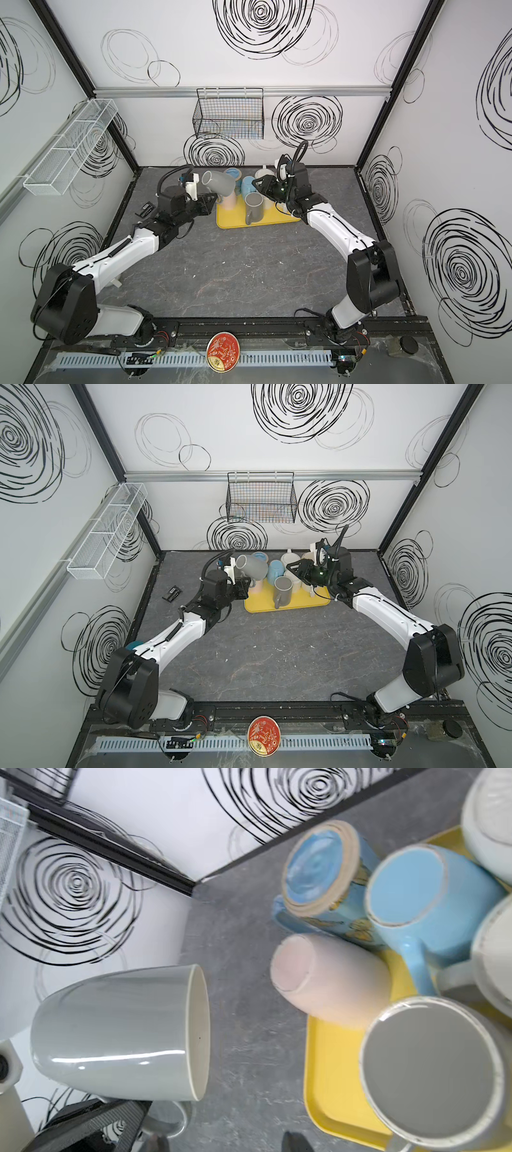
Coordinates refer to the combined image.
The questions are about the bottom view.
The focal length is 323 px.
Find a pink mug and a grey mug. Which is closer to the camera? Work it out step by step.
Pink mug: pixel (327, 978), depth ~ 27.9 cm
Grey mug: pixel (117, 1032), depth ~ 18.7 cm
Comparison: 18.7 < 27.9
Closer: grey mug
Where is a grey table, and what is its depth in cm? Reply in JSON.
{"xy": [237, 1087], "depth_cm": 47.4}
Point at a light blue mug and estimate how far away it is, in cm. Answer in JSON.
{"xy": [427, 898], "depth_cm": 20.6}
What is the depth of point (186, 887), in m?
0.820
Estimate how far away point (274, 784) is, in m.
0.485
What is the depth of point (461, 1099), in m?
0.159
